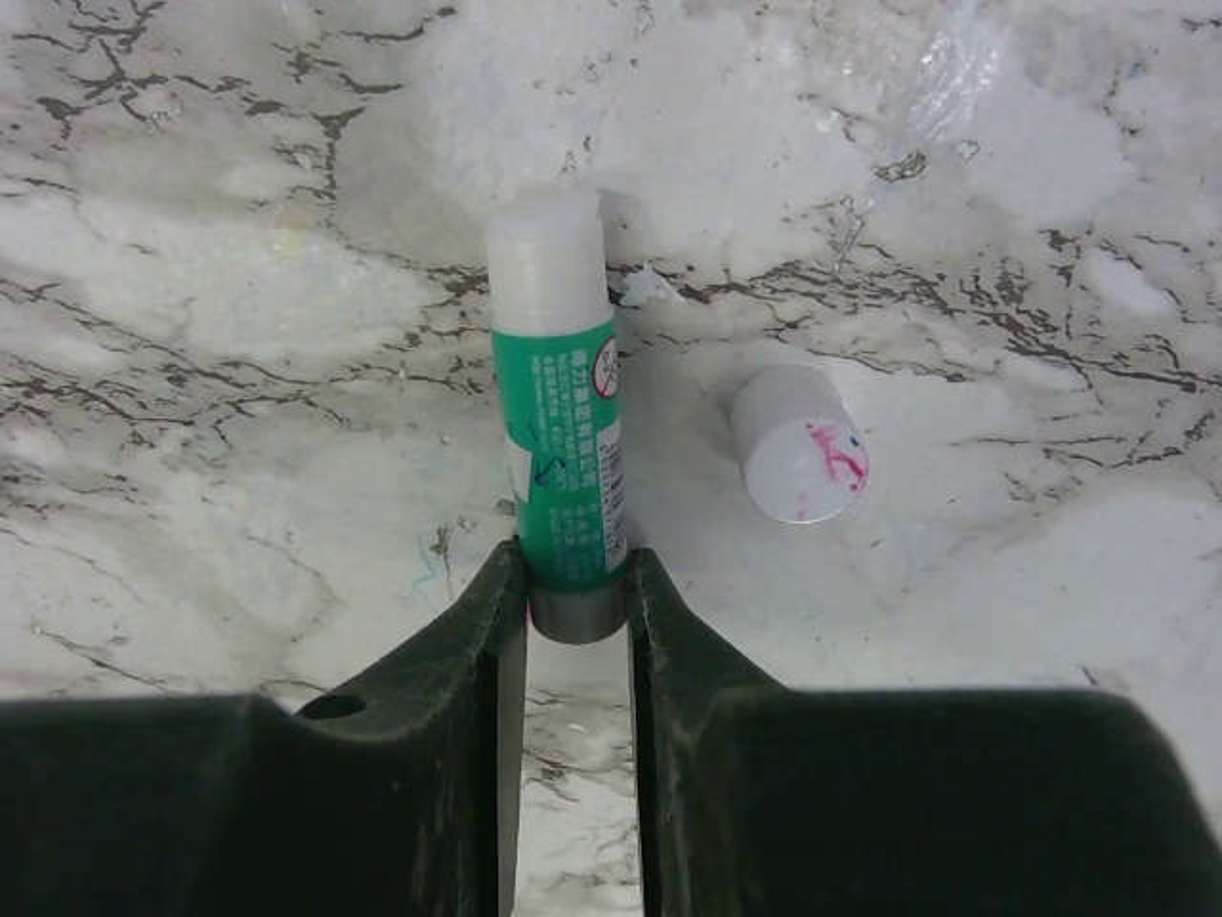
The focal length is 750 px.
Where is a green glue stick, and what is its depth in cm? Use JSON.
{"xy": [554, 316], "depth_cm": 10.9}
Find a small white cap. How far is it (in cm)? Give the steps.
Location: (799, 447)
Opposite edges: (758, 373), (830, 517)
Size in pixels = sqrt((830 - 758)**2 + (517 - 373)**2) = 161 px
Physical size ~ 2.7 cm
Distance from the camera = focal length * physical size / size in pixels = 750 * 2.7 / 161 = 12.6 cm
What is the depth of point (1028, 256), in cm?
12.1
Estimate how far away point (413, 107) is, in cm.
11.2
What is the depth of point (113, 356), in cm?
13.3
